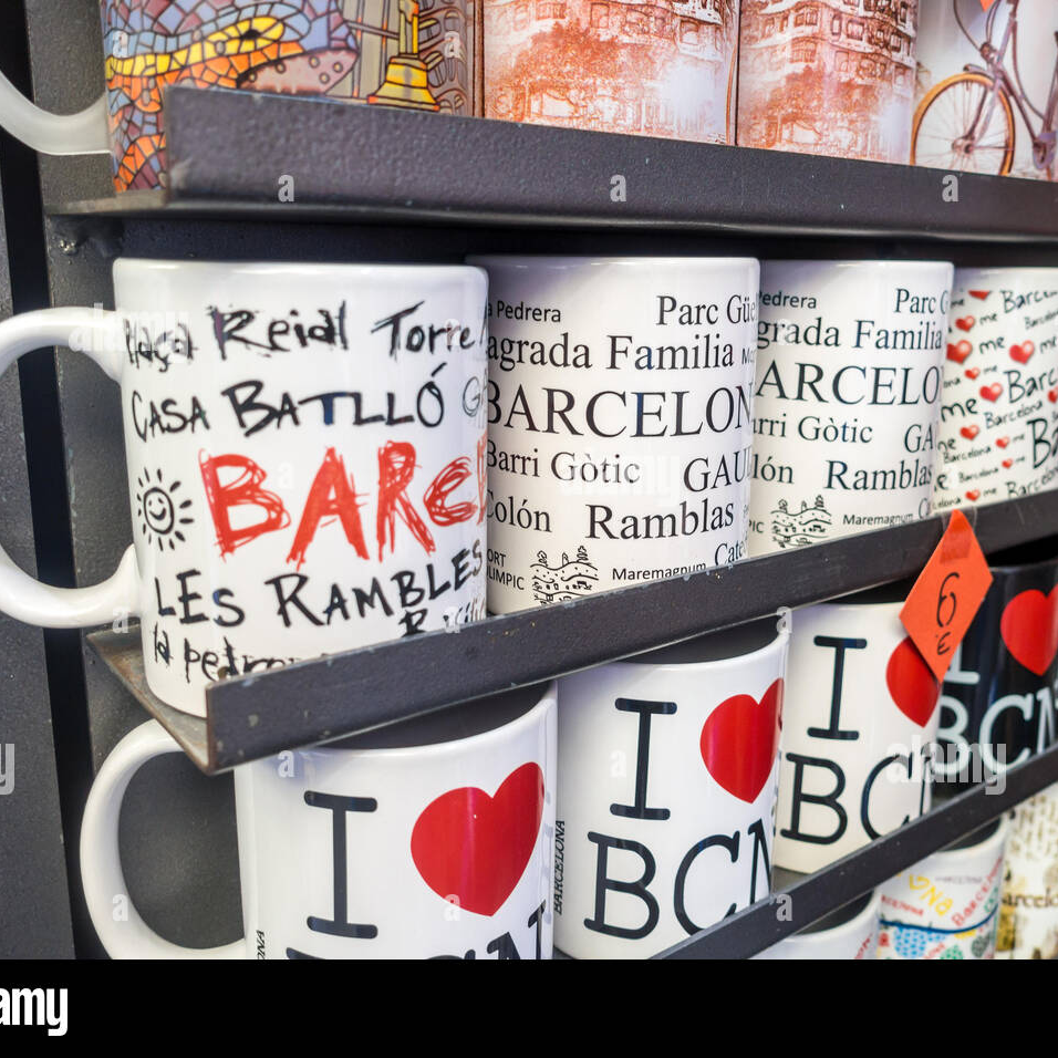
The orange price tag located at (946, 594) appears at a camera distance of 43.9 cm.
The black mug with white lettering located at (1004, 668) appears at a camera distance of 48.3 cm.
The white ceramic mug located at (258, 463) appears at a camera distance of 29.7 cm.
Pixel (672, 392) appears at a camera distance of 35.5 cm.
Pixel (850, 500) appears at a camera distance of 41.7 cm.
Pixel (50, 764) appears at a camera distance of 39.1 cm.
